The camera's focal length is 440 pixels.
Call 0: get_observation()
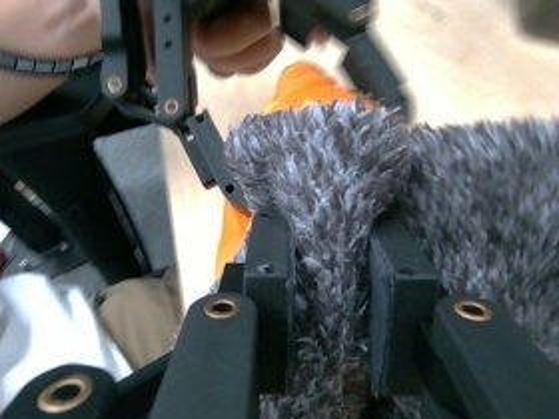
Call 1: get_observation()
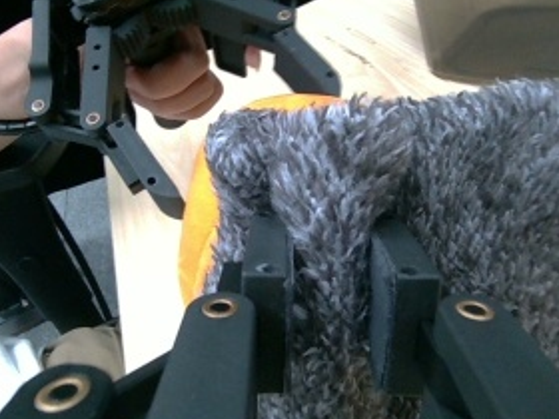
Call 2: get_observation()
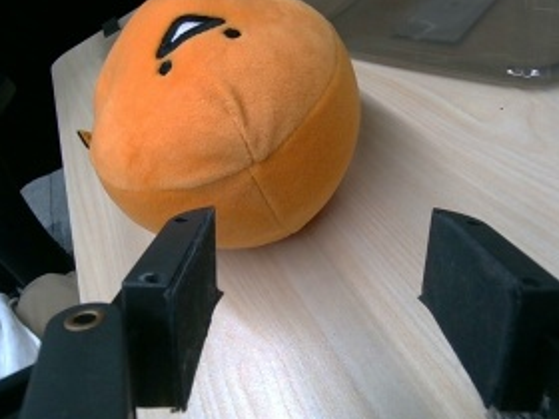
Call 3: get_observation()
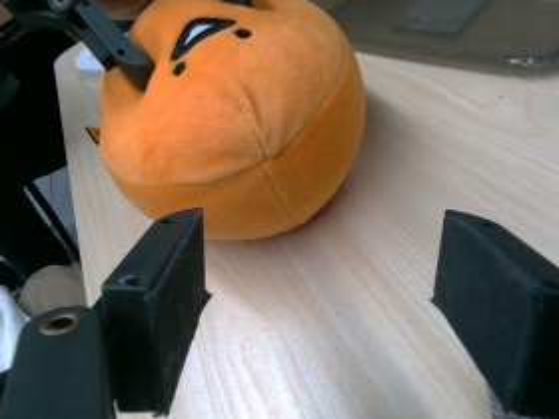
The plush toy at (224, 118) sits 15.0 centimetres from the camera.
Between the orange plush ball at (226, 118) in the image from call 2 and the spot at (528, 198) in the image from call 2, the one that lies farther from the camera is the spot at (528, 198) in the image from call 2.
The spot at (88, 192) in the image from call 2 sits 30.9 centimetres from the camera.
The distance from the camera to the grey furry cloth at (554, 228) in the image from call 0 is 8.6 centimetres.
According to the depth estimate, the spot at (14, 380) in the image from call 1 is 33.0 centimetres from the camera.
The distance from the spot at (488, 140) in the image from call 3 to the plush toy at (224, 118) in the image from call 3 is 13.0 centimetres.
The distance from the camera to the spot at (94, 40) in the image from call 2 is 51.9 centimetres.
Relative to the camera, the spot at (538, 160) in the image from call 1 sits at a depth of 9.1 centimetres.
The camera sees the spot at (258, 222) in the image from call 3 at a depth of 17.5 centimetres.
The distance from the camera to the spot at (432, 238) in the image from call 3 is 18.3 centimetres.
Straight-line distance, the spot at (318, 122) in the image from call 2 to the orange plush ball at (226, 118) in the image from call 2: 3.3 centimetres.
